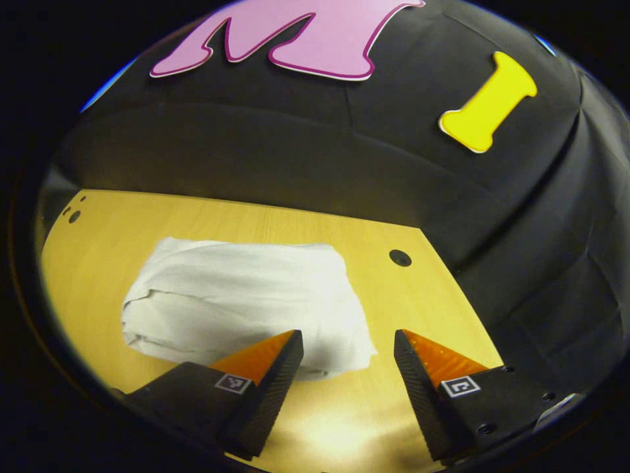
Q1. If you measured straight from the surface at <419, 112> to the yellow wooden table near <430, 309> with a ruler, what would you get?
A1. 15.6 inches

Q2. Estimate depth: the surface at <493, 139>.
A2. 9.8 inches

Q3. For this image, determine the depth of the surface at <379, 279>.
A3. 14.4 inches

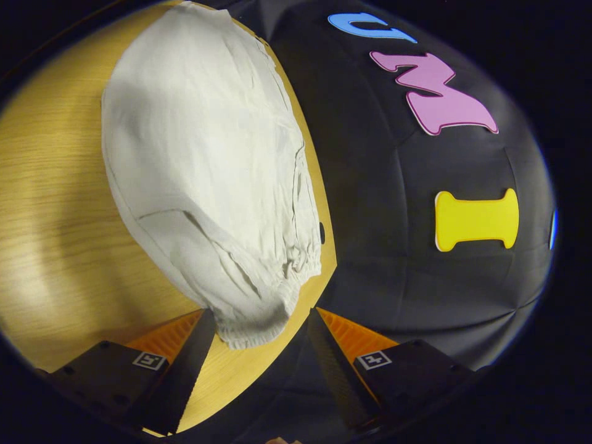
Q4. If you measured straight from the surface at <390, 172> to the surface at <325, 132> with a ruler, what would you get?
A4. 9.0 inches

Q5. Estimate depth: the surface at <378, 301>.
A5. 22.3 inches

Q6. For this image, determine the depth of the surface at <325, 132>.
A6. 21.2 inches

